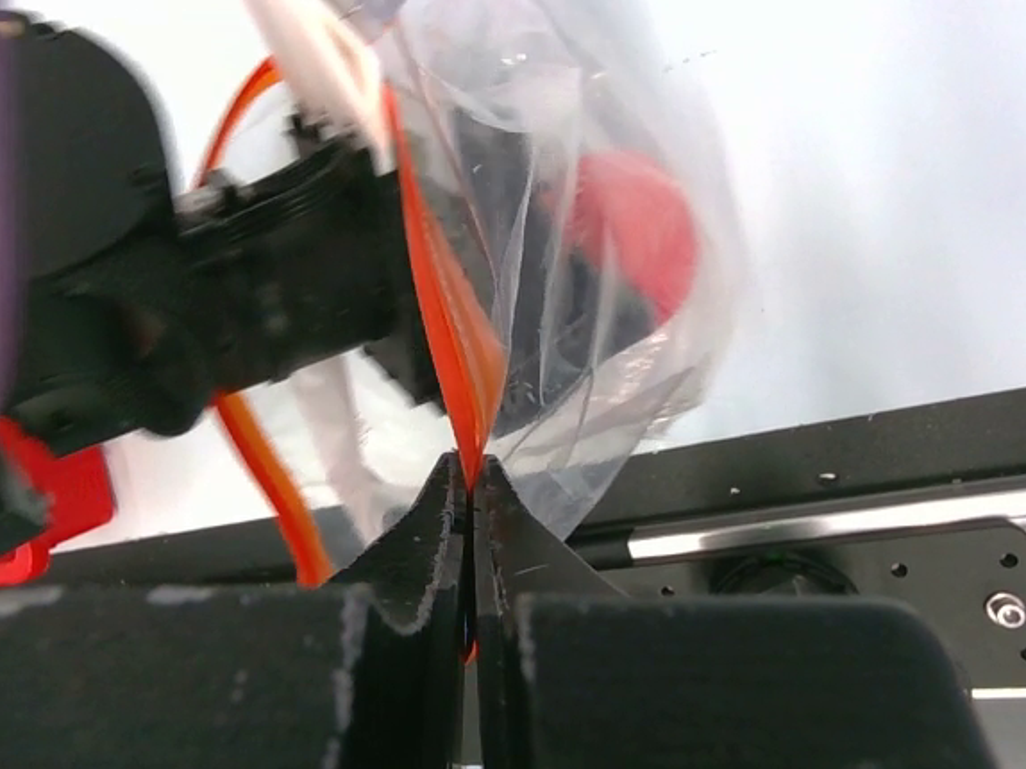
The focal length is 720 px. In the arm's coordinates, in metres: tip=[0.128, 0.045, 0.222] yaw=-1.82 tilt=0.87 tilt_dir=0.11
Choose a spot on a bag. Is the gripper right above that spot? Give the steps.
Bag: at (612, 385)
Going straight down, the gripper lands at: (646, 375)
Offset right in the image ≈ -0.016 m
Offset up in the image ≈ -0.005 m
Image right, in the arm's axes = (cos(yaw), sin(yaw)) = (cos(-1.82), sin(-1.82)) = (-0.247, -0.969)
Image up, in the arm's axes = (-sin(yaw), cos(yaw)) = (0.969, -0.247)
Move = offset right × image right + offset up × image up = -0.016 × (-0.247, -0.969) + (-0.005) × (0.969, -0.247) = (-0.001, 0.017) m
Target = tip + move = (0.128, 0.045) + (-0.001, 0.017) = (0.127, 0.062) m
Distance to move = √((-0.001)² + 0.017²) = 0.017 m
Lined up (within 0.02 m)? 0.017 < 0.02, so yes
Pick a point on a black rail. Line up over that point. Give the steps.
Black rail: at (826, 473)
Going straight down, the gripper lands at: (646, 375)
Offset right in the image ≈ 0.083 m
Offset up in the image ≈ -0.045 m
Image right, in the arm's axes = (cos(yaw), sin(yaw)) = (cos(-1.82), sin(-1.82)) = (-0.247, -0.969)
Image up, in the arm's axes = (-sin(yaw), cos(yaw)) = (0.969, -0.247)
Move = offset right × image right + offset up × image up = 0.083 × (-0.247, -0.969) + (-0.045) × (0.969, -0.247) = (-0.064, -0.069) m
Target = tip + move = (0.128, 0.045) + (-0.064, -0.069) = (0.064, -0.024) m
Distance to move = √((-0.064)² + (-0.069)²) = 0.094 m
Lined up already (within 0.02 m)? 0.094 ≥ 0.02, so no
